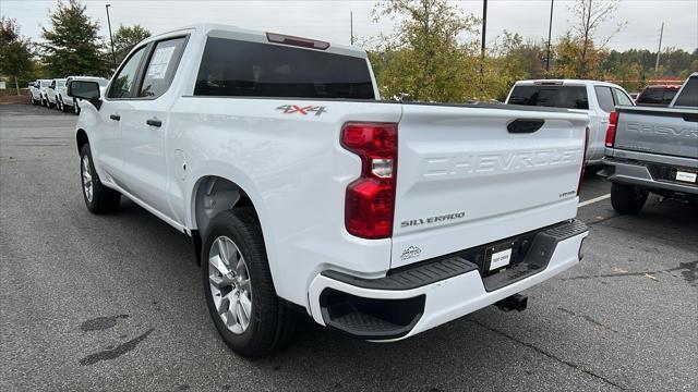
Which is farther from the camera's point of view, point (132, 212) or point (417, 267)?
point (132, 212)

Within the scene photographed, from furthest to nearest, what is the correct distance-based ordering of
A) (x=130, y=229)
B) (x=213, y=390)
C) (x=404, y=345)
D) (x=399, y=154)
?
(x=130, y=229), (x=404, y=345), (x=213, y=390), (x=399, y=154)

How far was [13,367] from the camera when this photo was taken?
2801 millimetres

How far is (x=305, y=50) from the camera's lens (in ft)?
13.3

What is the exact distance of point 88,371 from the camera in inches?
109

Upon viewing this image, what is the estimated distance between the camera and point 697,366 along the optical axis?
306cm

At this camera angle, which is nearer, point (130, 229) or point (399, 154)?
point (399, 154)

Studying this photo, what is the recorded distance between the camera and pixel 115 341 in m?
3.10

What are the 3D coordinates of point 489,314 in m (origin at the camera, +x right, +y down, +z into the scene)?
(1.04, 0.87, 3.67)

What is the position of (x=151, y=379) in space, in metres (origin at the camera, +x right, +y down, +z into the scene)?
(-1.09, 1.01, 2.72)

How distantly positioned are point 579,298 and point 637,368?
1.02m

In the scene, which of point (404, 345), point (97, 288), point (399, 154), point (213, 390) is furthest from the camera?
point (97, 288)

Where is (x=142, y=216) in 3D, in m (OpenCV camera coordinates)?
(-2.45, 0.24, 5.88)

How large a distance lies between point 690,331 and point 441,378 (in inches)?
80.2

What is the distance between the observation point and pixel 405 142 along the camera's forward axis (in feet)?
6.88

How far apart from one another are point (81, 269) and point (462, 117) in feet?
11.6

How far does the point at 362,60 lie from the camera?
454 cm

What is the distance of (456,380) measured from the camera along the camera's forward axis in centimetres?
281

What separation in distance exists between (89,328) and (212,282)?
2.98 feet

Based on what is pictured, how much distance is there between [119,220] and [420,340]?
402 centimetres

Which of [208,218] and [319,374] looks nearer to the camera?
[319,374]

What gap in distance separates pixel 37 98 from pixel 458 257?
1507 inches

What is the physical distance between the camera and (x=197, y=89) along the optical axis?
362 centimetres
